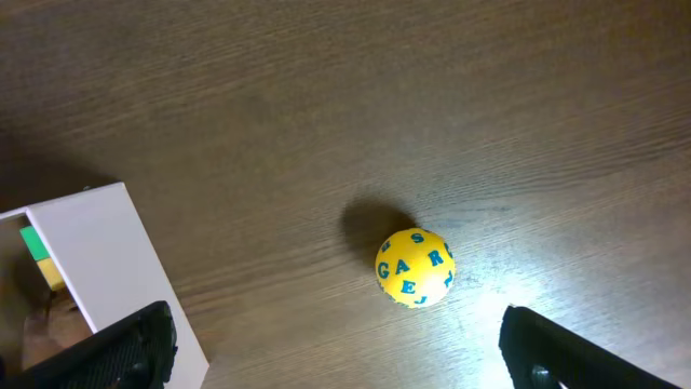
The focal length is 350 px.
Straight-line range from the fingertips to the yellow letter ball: eighteen centimetres.
